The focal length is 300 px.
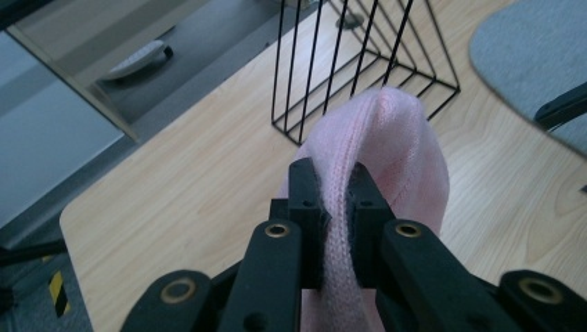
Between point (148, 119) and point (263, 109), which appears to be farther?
point (148, 119)

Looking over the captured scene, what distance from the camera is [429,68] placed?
16.00 inches

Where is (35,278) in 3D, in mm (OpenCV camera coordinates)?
(-1037, 452, 1196)

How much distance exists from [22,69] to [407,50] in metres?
1.251

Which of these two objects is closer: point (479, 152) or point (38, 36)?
point (479, 152)

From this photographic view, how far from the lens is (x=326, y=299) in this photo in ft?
0.273

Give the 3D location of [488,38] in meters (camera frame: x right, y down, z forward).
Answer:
(0.263, -0.174, 0.404)

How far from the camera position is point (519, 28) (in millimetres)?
398

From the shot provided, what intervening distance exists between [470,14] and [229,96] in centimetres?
38.7

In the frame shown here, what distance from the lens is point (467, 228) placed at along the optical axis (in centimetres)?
28.2

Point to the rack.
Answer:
[360,62]

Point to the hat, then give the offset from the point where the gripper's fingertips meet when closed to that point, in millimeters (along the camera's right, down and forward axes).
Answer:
(388,151), offset (30, -14, 12)

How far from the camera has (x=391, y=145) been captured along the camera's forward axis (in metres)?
0.124

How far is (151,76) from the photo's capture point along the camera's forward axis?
169.6 cm

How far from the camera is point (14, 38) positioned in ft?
3.163

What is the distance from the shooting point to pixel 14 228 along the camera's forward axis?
1.242m

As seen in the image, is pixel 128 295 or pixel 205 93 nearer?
pixel 128 295

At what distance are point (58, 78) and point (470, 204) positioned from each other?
4.438ft

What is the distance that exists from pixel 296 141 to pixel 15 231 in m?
1.480
